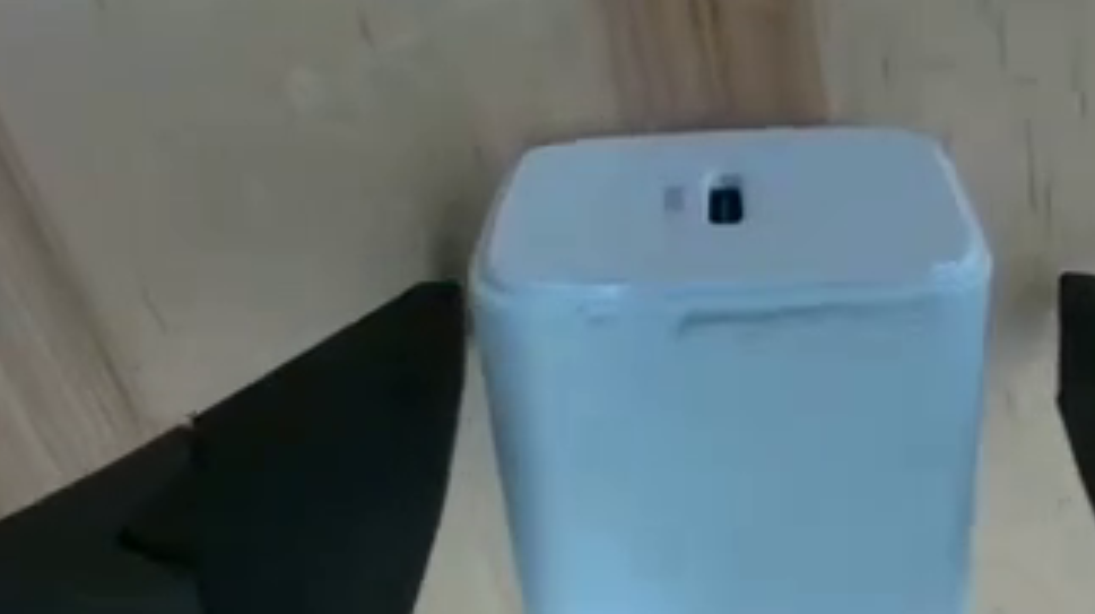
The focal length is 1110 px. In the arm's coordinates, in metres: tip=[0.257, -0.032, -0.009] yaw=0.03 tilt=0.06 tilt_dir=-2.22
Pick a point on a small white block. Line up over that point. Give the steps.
Small white block: pixel (730, 412)
Spot straight below the gripper: (784, 340)
Error right in the picture ≈ -0.006 m
Error up in the picture ≈ 0.011 m (measured in the arm's xy plane; from this camera angle, the point appears below the landing spot)
Picture right, in the arm's axes = (cos(yaw), sin(yaw)) = (cos(0.03), sin(0.03)) = (1.000, 0.030)
Picture up, in the arm's axes = (-sin(yaw), cos(yaw)) = (-0.030, 1.000)
Move = error right × picture right + error up × picture up = -0.006 × (1.000, 0.030) + 0.011 × (-0.030, 1.000) = (-0.006, 0.011) m
Target = tip + move = (0.257, -0.032) + (-0.006, 0.011) = (0.251, -0.021) m
Length of the move = √((-0.006)² + 0.011²) = 0.013 m
Lined up before moving (within 0.02 m)? 0.013 < 0.02, so yes
